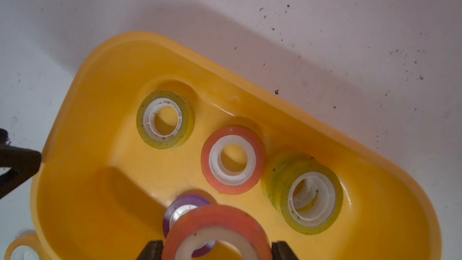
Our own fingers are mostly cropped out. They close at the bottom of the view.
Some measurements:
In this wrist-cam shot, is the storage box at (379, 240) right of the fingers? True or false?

True.

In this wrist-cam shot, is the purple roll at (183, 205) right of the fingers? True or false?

False.

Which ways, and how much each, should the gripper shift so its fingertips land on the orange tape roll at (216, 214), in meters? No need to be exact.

Left: 0.00 metres, up: 0.02 metres, forward: 0.00 metres.

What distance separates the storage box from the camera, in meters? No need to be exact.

~0.14 metres.

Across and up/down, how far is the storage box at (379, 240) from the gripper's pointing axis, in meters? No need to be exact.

Right: 0.11 metres, down: 0.04 metres.

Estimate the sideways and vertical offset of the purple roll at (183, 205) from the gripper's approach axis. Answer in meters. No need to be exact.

Left: 0.04 metres, down: 0.05 metres.

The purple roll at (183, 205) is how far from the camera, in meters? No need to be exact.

~0.19 metres.

